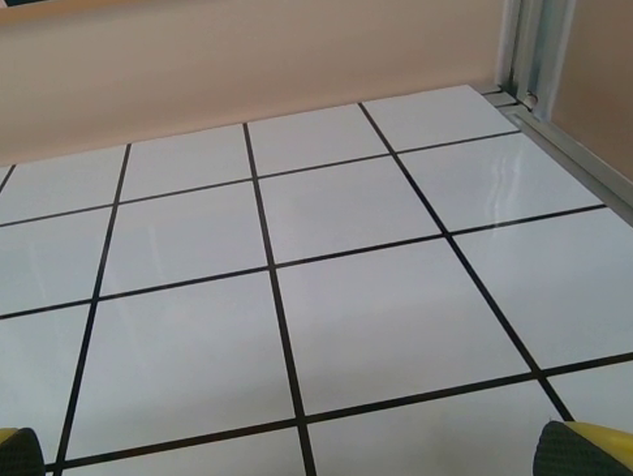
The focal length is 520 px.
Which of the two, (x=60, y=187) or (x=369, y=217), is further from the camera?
(x=60, y=187)

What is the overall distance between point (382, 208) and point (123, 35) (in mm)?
261

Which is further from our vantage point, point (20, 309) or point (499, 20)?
point (499, 20)

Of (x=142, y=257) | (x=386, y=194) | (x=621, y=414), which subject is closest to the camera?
(x=621, y=414)

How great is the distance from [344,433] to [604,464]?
0.14 meters

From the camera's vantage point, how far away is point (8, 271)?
0.30m

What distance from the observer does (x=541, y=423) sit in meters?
0.20

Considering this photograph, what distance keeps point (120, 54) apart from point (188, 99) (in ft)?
0.21

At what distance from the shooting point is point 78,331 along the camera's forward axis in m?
0.26

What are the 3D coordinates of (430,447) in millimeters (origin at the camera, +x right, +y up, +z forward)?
(43, -80, 195)

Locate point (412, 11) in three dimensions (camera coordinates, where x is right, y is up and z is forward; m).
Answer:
(0.080, 0.192, 0.451)

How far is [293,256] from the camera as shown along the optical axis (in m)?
0.29

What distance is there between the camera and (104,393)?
225mm

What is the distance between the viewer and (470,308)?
25.1 centimetres

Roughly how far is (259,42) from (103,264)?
0.788 feet

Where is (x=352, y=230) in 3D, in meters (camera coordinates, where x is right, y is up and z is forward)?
(0.021, 0.004, 0.309)

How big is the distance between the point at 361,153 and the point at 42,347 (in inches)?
9.72

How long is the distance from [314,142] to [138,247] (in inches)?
6.34

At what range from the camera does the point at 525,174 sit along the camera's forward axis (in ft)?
1.12

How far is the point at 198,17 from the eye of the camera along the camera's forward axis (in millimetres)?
419

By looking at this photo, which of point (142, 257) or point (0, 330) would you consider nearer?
point (0, 330)

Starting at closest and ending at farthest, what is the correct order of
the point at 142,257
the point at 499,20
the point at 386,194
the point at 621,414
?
the point at 621,414
the point at 142,257
the point at 386,194
the point at 499,20

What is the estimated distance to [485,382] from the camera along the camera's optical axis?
216 millimetres
